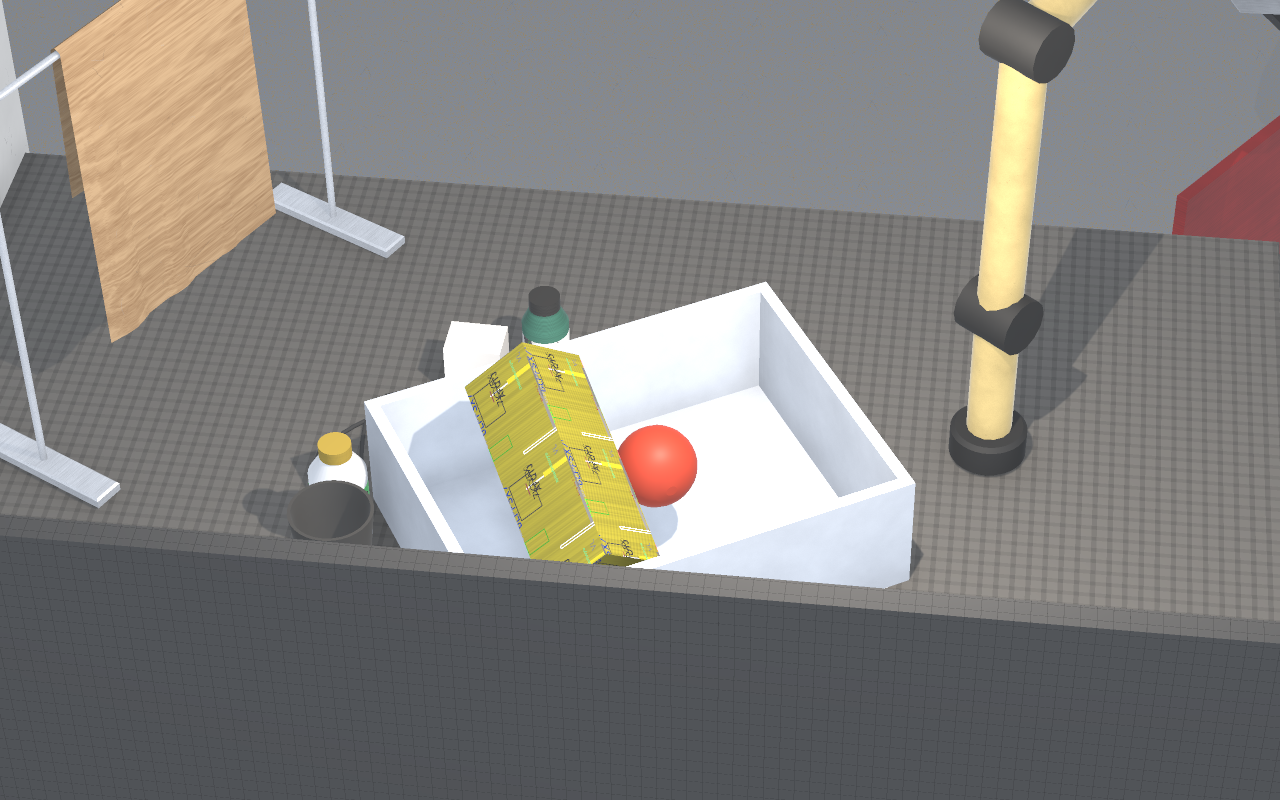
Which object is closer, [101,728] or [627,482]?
[101,728]

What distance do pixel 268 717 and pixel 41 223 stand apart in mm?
1106

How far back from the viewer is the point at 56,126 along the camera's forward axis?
4749mm

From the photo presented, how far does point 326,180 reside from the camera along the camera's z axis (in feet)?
10.23

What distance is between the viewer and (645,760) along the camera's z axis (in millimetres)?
2177

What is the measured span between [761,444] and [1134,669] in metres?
0.89

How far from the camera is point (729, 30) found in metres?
4.91

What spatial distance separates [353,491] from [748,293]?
42.5 cm

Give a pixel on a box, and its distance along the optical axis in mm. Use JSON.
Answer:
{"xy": [558, 460], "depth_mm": 2643}

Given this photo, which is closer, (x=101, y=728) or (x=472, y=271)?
(x=101, y=728)

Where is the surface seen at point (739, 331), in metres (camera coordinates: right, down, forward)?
(0.093, -0.064, 2.907)

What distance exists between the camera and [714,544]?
8.661 ft

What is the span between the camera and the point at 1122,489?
9.371ft

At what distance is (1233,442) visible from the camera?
2902 millimetres

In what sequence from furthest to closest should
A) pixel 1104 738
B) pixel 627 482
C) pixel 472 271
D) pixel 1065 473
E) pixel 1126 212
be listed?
pixel 1126 212
pixel 472 271
pixel 1065 473
pixel 627 482
pixel 1104 738

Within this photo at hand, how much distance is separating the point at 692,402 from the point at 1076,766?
89.1 centimetres

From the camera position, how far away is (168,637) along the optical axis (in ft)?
7.07

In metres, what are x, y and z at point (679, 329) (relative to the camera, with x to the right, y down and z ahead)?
(0.037, -0.065, 2.873)
